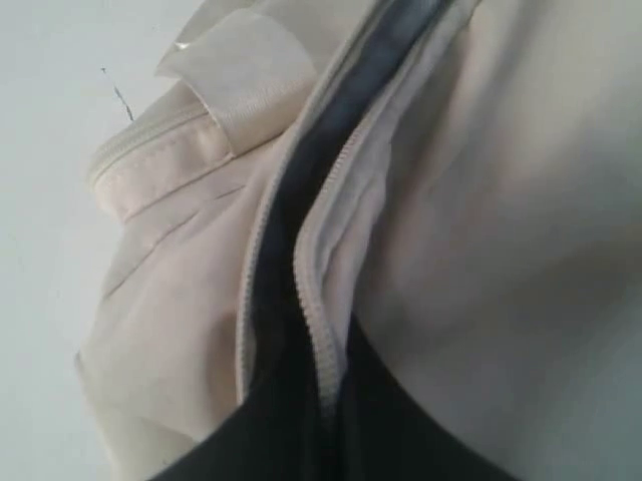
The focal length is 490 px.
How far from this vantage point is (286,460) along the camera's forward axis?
63mm

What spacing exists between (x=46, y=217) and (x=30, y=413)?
108 millimetres

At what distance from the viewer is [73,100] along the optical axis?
29.8cm

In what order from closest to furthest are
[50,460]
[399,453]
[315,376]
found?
1. [399,453]
2. [315,376]
3. [50,460]

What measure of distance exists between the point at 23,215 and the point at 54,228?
0.020 metres

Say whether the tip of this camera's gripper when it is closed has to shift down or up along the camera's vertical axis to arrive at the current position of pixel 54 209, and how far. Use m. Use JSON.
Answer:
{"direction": "up", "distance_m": 0.037}

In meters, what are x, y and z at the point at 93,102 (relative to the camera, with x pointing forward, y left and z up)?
(0.298, 0.135, 0.069)

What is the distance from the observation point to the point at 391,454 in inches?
2.52

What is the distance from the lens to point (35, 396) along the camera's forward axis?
27.5cm

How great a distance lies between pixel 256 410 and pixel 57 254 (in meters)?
0.252

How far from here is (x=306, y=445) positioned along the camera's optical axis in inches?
2.65

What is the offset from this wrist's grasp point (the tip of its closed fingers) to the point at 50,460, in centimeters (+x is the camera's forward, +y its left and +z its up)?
(15.1, 14.7, -10.0)

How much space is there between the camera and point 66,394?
27.5 cm

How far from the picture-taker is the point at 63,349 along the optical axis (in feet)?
0.912

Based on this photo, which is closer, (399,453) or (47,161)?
(399,453)

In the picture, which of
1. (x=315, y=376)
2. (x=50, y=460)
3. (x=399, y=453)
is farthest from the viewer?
(x=50, y=460)

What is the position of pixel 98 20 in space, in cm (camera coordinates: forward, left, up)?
(30.4, 13.5, 12.1)

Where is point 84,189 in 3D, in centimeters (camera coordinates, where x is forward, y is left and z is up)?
(29.1, 13.7, 1.6)

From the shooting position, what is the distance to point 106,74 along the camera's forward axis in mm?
300

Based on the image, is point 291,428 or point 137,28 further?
point 137,28

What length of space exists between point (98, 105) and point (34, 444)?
0.194 meters

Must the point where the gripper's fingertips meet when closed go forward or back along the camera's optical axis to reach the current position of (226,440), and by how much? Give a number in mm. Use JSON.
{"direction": "back", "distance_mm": 51}

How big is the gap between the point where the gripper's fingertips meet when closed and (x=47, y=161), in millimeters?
245

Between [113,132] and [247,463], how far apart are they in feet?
0.890

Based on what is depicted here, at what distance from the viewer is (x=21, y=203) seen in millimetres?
289
